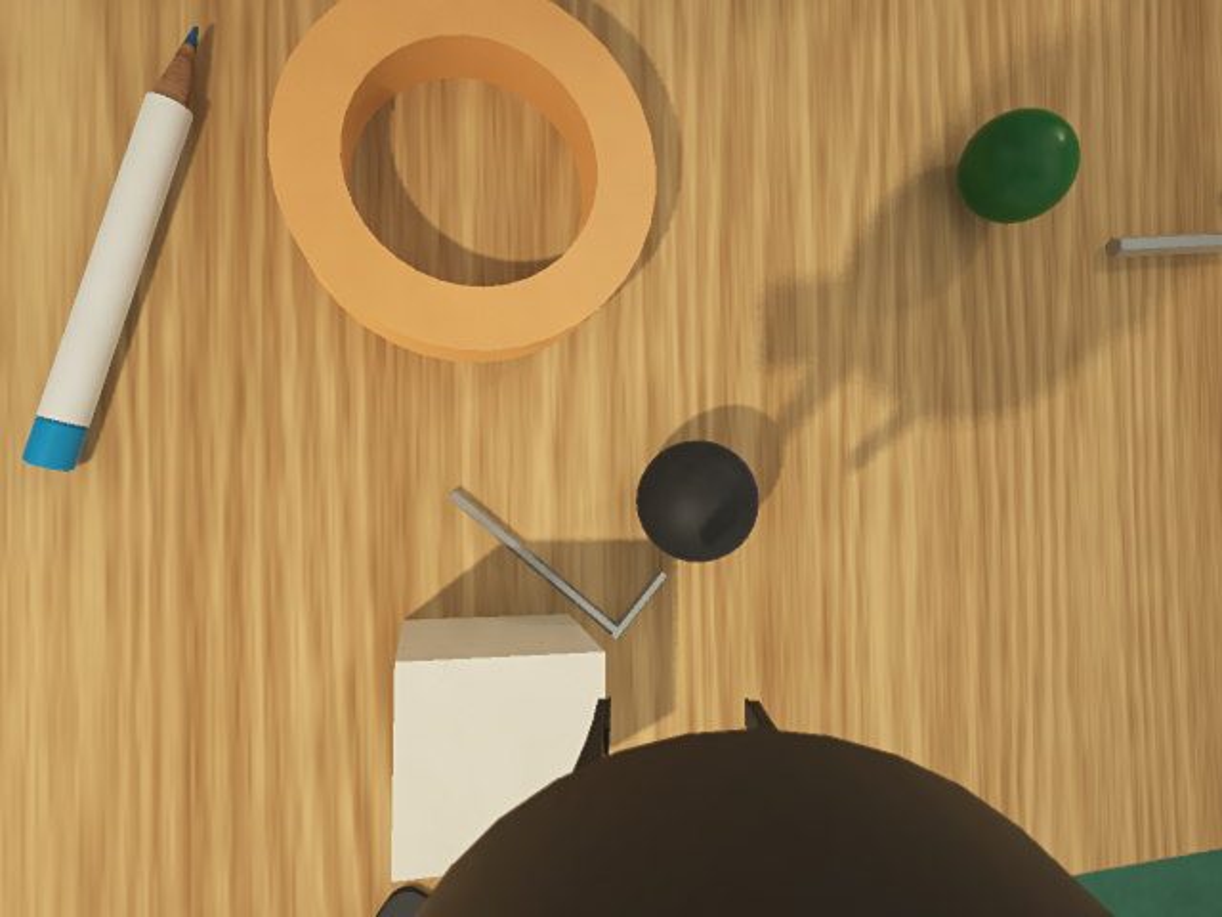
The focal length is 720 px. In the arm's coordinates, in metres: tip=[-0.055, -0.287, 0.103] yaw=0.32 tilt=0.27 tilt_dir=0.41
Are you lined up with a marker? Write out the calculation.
Marker: at (113, 268)
Where the gripper would land: (581, 618)
Offset right in the picture: about -0.137 m
Offset up in the picture: about 0.107 m
Picture right, in the arm's axes = (cos(yaw), sin(yaw)) = (cos(0.32), sin(0.32)) = (0.949, 0.315)
Picture up, in the arm's axes = (-sin(yaw), cos(yaw)) = (-0.315, 0.949)
Move = offset right * picture right + offset up * picture up = -0.137 * (0.949, 0.315) + 0.107 * (-0.315, 0.949) = (-0.164, 0.058) m
Goal = tip + move = (-0.055, -0.287) + (-0.164, 0.058) = (-0.219, -0.229) m
Length of the move = sqrt((-0.164)^2 + 0.058^2) = 0.174 m
Lined up (within 0.02 m)? 0.174 >= 0.02, so no
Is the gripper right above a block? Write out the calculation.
Block: at (482, 726)
Where the gripper would land: (581, 618)
Offset right in the picture: about -0.037 m
Offset up in the picture: about -0.015 m
Picture right, in the arm's axes = (cos(yaw), sin(yaw)) = (cos(0.32), sin(0.32)) = (0.949, 0.315)
Picture up, in the arm's axes = (-sin(yaw), cos(yaw)) = (-0.315, 0.949)
Move = offset right * picture right + offset up * picture up = -0.037 * (0.949, 0.315) + (-0.015) * (-0.315, 0.949) = (-0.030, -0.026) m
Goal = tip + move = (-0.055, -0.287) + (-0.030, -0.026) = (-0.085, -0.313) m
Length of the move = sqrt((-0.030)^2 + (-0.026)^2) = 0.040 m
Lined up (within 0.02 m)? 0.040 >= 0.02, so no
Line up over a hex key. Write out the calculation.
Hex key: at (558, 577)
Where the gripper would land: (581, 618)
Offset right in the picture: about -0.008 m
Offset up in the picture: about 0.014 m
Picture right, in the arm's axes = (cos(yaw), sin(yaw)) = (cos(0.32), sin(0.32)) = (0.949, 0.315)
Picture up, in the arm's axes = (-sin(yaw), cos(yaw)) = (-0.315, 0.949)
Move = offset right * picture right + offset up * picture up = -0.008 * (0.949, 0.315) + 0.014 * (-0.315, 0.949) = (-0.012, 0.011) m
Goal = tip + move = (-0.055, -0.287) + (-0.012, 0.011) = (-0.067, -0.276) m
Length of the move = sqrt((-0.012)^2 + 0.011^2) = 0.016 m
Already lined up (within 0.02 m)? 0.016 < 0.02, so yes
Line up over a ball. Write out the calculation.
Ball: at (697, 501)
Where the gripper would land: (581, 618)
Offset right in the picture: about 0.028 m
Offset up in the picture: about 0.041 m
Picture right, in the arm's axes = (cos(yaw), sin(yaw)) = (cos(0.32), sin(0.32)) = (0.949, 0.315)
Picture up, in the arm's axes = (-sin(yaw), cos(yaw)) = (-0.315, 0.949)
Move = offset right * picture right + offset up * picture up = 0.028 * (0.949, 0.315) + 0.041 * (-0.315, 0.949) = (0.014, 0.048) m
Goal = tip + move = (-0.055, -0.287) + (0.014, 0.048) = (-0.041, -0.239) m
Length of the move = sqrt(0.014^2 + 0.048^2) = 0.050 m
Already lined up (within 0.02 m)? 0.050 >= 0.02, so no
